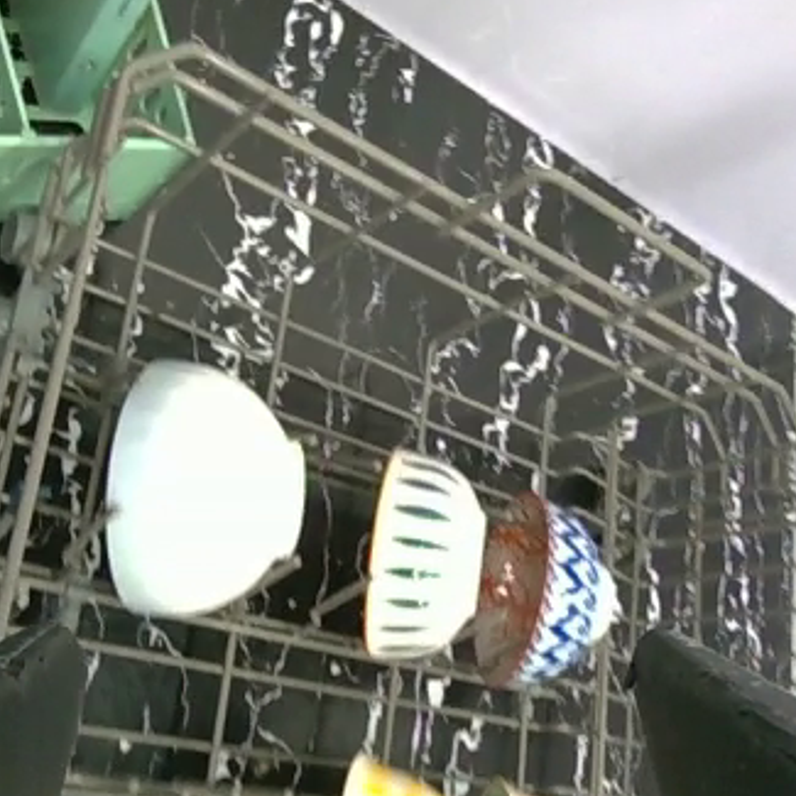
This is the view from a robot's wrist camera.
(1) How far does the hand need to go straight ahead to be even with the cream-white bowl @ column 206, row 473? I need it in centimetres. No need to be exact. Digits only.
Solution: 19
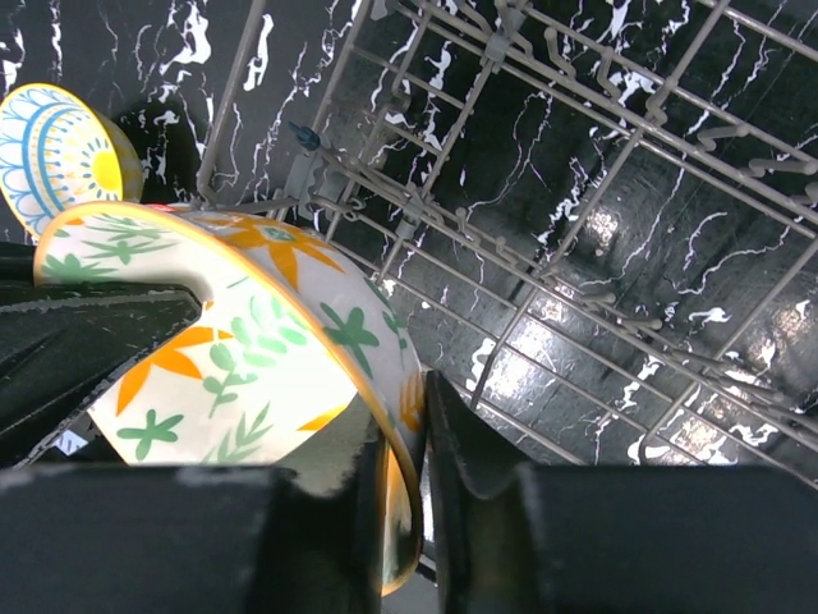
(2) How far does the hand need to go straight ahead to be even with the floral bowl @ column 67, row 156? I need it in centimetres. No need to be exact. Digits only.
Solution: 28
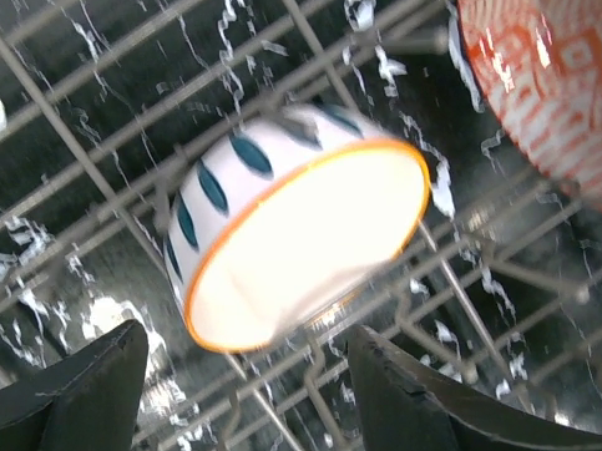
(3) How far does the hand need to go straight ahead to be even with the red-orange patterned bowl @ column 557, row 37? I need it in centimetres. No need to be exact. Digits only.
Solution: 13
